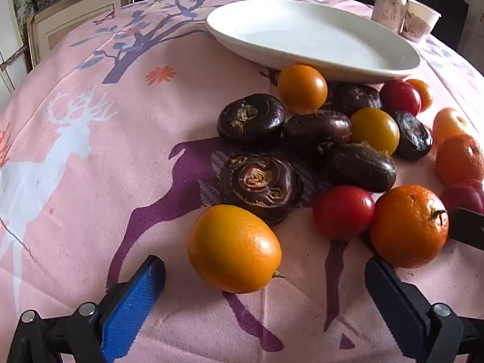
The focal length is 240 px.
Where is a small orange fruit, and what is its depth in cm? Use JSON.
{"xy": [233, 248], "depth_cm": 8.8}
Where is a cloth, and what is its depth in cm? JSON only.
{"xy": [94, 174], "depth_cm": 13.9}
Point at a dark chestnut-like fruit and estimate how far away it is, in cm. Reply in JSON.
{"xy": [252, 120], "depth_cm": 14.7}
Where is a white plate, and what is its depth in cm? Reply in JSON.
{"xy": [275, 33], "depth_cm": 26.1}
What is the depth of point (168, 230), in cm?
12.3
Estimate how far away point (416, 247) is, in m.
0.095
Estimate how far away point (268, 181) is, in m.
0.122
